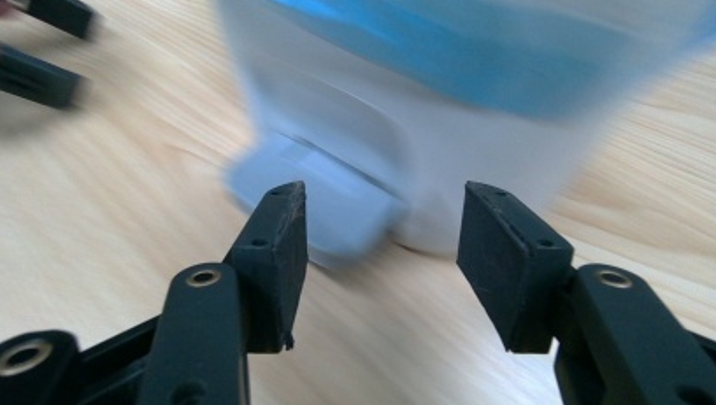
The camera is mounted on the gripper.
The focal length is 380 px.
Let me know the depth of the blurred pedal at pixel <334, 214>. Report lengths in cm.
14.4 cm

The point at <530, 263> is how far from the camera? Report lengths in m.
0.074 m

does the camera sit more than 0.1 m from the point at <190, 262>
yes

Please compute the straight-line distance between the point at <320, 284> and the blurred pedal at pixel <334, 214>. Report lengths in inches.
1.3 in

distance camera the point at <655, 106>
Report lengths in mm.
240 mm

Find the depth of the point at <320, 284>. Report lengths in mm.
159 mm

